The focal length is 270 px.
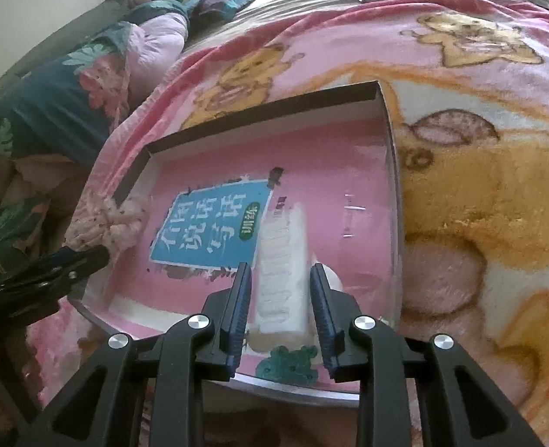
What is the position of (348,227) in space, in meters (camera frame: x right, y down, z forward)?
(0.049, 0.003, 0.171)

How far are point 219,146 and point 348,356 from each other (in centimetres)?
26.5

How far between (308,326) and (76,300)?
0.252 metres

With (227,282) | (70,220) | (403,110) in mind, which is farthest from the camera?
(70,220)

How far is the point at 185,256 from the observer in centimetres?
22.2

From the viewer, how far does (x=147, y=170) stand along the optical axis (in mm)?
324

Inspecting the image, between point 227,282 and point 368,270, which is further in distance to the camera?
point 227,282

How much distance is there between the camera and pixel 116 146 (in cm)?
43.5

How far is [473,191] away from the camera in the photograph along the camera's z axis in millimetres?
145

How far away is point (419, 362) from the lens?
6.3 cm

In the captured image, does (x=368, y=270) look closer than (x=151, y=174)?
Yes

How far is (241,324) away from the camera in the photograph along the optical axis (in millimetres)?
90

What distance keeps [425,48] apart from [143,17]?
3.145ft

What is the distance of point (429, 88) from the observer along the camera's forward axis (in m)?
0.210

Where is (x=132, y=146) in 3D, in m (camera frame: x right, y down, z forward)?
(-0.273, -0.143, 0.443)

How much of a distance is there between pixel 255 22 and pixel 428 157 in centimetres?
78.0

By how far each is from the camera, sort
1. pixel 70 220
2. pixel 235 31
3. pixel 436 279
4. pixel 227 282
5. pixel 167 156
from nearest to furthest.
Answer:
pixel 436 279, pixel 227 282, pixel 167 156, pixel 70 220, pixel 235 31

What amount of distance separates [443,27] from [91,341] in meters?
0.621

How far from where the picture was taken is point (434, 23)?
10.62 inches

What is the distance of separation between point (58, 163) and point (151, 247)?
0.402 meters

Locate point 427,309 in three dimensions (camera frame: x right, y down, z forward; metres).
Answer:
(0.086, 0.050, 0.128)

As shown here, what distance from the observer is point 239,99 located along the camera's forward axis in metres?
0.348

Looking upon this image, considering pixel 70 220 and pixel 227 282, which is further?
pixel 70 220
